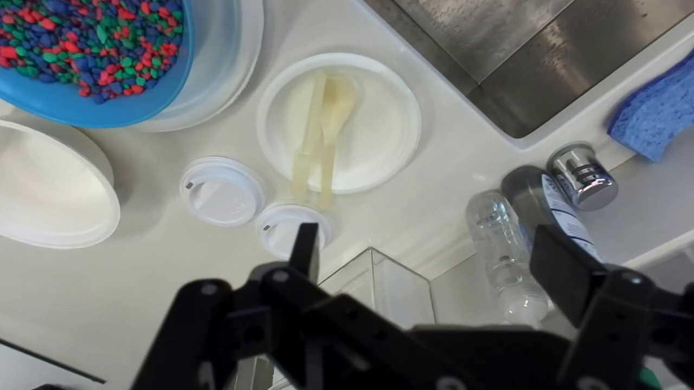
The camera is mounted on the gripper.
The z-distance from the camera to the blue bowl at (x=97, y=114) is 11.8 inches.
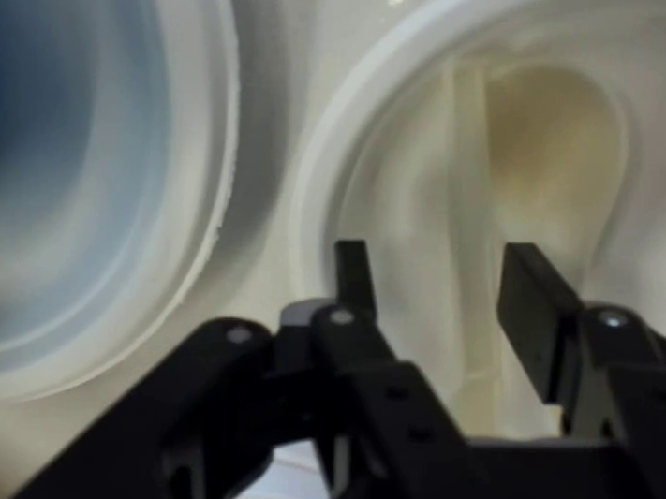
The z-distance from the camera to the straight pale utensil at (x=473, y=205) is 6.7 inches.
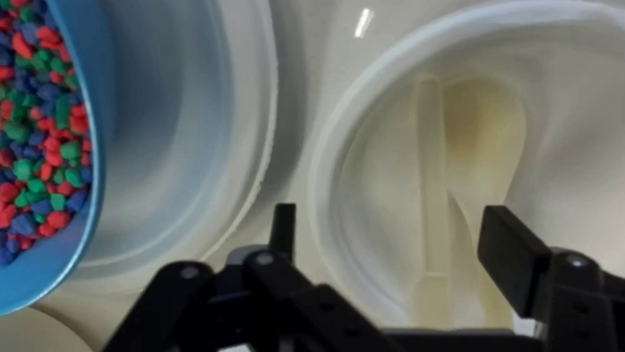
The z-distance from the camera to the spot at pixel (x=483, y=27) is 5.9 inches.
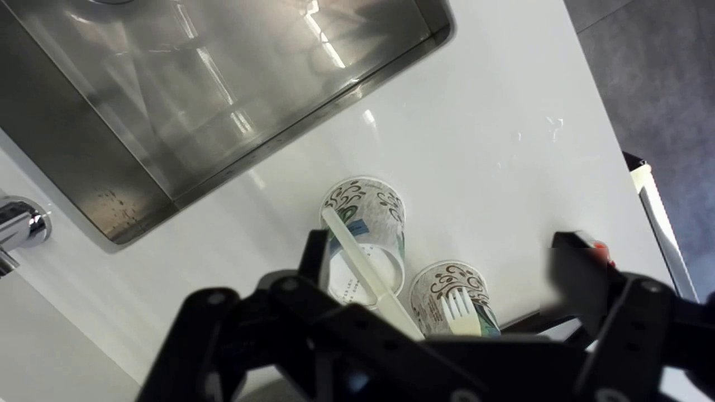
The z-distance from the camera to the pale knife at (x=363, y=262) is 11.9 inches.
